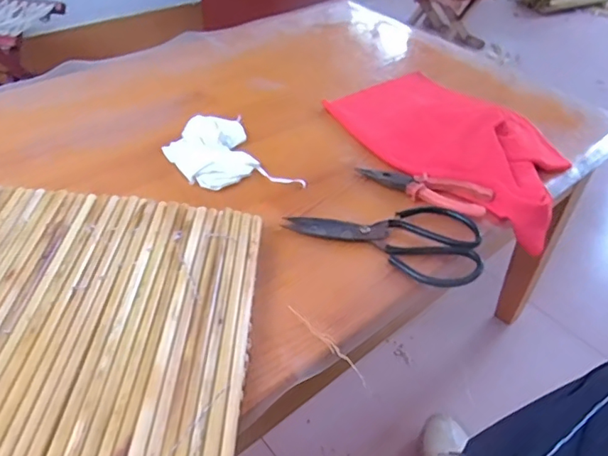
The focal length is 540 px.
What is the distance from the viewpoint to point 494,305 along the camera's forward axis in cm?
101.7

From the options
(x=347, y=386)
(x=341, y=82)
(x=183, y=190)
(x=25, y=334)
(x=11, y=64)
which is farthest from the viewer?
(x=11, y=64)

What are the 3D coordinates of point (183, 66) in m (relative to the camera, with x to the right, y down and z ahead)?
(-0.174, -0.234, 0.776)

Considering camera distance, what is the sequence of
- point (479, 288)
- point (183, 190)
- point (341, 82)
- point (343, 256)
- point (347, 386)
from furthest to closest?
1. point (479, 288)
2. point (347, 386)
3. point (341, 82)
4. point (183, 190)
5. point (343, 256)

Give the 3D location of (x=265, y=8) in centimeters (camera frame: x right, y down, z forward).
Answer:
(-11.7, -66.4, 161.7)

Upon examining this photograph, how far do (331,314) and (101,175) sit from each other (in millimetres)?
311

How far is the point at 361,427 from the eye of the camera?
33.22 inches

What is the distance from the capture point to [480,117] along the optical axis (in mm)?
652

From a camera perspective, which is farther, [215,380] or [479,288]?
[479,288]

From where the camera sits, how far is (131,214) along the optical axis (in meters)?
0.528

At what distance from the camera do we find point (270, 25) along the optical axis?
2.956 feet

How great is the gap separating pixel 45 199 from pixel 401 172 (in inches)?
15.22

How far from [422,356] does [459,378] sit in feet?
0.235

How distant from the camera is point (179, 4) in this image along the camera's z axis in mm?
1566

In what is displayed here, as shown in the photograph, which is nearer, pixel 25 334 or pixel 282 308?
pixel 25 334

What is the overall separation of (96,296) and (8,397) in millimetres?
101

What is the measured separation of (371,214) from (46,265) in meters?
0.320

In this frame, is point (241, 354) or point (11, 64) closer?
point (241, 354)

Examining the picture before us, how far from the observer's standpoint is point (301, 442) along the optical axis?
830 mm

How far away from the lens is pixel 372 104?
739 mm

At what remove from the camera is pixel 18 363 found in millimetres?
395

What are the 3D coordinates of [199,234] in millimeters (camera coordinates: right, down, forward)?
(-99, 6, 511)

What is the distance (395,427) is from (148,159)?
0.557m
